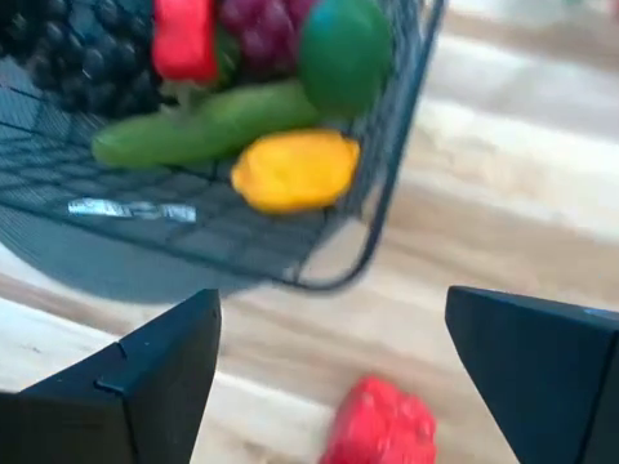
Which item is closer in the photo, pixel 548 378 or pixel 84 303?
pixel 548 378

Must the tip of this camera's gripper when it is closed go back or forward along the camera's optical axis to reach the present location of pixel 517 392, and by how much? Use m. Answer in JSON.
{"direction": "back", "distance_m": 0.030}

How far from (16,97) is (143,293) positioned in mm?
177

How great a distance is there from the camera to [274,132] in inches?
9.98

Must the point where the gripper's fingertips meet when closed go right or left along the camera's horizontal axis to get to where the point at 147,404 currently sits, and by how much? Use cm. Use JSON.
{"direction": "left", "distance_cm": 3.2}

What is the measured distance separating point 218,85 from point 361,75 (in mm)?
91

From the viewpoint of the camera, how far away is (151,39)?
249 millimetres

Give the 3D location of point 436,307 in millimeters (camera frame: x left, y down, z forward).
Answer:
(-87, 52, 290)

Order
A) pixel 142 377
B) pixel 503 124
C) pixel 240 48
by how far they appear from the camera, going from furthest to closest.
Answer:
pixel 503 124 > pixel 240 48 > pixel 142 377

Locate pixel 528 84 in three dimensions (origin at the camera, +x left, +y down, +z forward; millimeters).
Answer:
(-146, -99, 283)

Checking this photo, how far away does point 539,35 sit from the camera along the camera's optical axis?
0.925 ft

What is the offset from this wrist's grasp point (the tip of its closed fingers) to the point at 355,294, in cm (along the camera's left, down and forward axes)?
(-2.5, 2.5, 18.4)

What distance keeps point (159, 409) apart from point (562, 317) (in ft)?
0.23

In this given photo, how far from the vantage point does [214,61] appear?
0.762 ft

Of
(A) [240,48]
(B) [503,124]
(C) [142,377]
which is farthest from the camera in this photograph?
(B) [503,124]

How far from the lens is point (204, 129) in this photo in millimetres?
254

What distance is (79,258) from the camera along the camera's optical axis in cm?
30.4

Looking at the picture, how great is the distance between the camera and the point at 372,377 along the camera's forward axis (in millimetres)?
289

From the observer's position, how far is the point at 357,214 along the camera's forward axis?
292mm

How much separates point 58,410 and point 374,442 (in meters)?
0.23

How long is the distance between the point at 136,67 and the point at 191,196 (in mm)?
91

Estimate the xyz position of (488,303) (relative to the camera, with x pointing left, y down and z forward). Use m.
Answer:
(-0.038, 0.015, 0.089)

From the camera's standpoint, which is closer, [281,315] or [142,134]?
[142,134]

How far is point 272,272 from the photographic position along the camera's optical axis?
296 millimetres

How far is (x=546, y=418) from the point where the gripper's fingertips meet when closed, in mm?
52

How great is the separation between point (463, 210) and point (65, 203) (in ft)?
0.95

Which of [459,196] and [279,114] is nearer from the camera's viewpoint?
[279,114]
